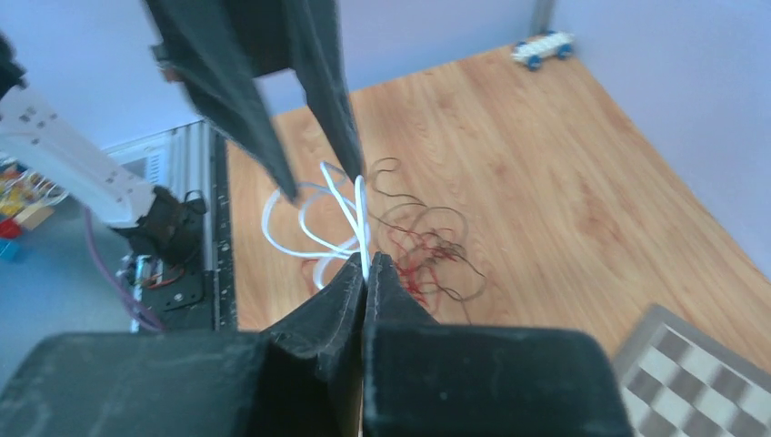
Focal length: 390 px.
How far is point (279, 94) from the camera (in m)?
0.791
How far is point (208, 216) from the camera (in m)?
0.693
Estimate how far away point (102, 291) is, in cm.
63.8
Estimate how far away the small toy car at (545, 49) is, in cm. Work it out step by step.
Actual span ≈ 11.7 cm
Opposite edges: (515, 60), (573, 40)
Apparent span = √((573 − 515)² + (60 − 40)²) = 61 px
Distance = focal length × actual span / apparent span = 390 × 11.7 / 61 = 74.8 cm
